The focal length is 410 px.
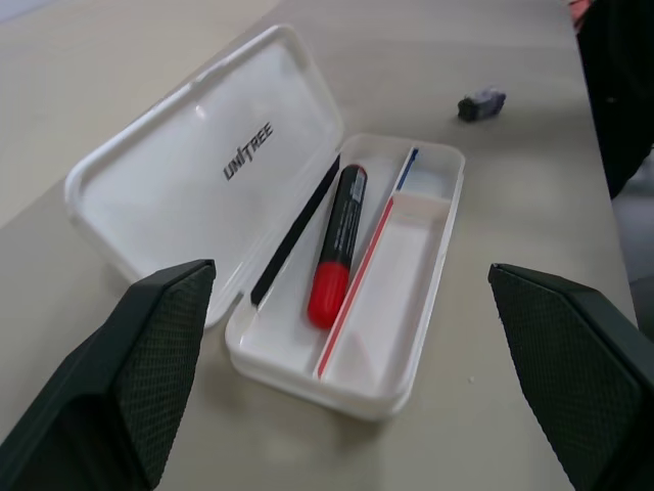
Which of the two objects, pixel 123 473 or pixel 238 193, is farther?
pixel 238 193

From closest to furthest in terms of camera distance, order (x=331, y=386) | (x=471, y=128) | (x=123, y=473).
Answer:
1. (x=123, y=473)
2. (x=331, y=386)
3. (x=471, y=128)

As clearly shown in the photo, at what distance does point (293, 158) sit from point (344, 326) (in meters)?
0.106

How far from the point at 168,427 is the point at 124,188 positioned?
11.8 cm

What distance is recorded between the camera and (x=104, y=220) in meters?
0.154

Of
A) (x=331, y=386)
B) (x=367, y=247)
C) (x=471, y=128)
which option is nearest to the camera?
(x=331, y=386)

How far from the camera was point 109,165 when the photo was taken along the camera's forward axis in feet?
0.514

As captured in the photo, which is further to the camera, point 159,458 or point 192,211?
point 192,211

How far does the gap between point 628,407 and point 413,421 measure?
0.120 metres

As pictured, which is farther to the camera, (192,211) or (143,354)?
(192,211)

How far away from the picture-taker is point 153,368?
6.7 centimetres

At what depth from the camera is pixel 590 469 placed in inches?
2.57

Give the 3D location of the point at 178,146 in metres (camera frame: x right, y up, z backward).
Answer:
(-0.067, 0.045, -0.181)

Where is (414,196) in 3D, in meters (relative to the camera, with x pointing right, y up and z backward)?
(0.056, 0.032, -0.256)

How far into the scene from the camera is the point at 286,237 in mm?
232

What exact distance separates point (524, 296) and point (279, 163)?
0.567 feet

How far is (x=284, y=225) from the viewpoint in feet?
0.758

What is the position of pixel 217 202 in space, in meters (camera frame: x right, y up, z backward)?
(-0.053, 0.022, -0.197)

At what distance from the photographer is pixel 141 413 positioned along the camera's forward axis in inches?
2.49

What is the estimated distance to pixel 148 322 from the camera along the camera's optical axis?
67mm

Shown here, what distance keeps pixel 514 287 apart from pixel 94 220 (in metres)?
0.145

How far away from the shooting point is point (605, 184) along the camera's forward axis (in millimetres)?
282

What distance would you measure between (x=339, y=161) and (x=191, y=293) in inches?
8.42
